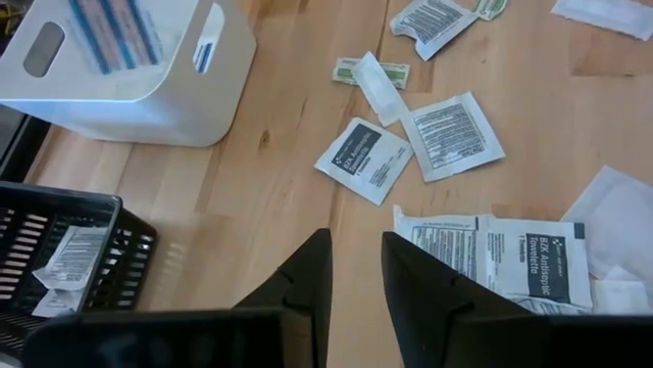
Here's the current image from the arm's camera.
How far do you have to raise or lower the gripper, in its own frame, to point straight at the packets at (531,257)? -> Down: 4.5 cm.
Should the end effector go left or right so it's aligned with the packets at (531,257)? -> Right.
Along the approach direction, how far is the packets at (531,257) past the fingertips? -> ~6.4 cm.
